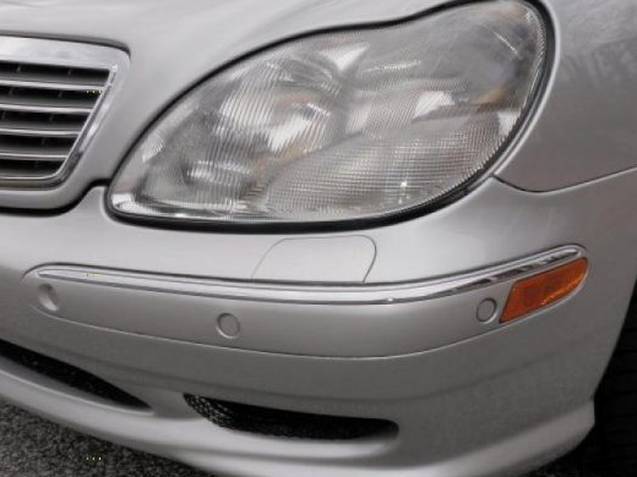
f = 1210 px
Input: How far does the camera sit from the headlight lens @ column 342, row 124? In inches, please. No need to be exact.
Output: 64 inches
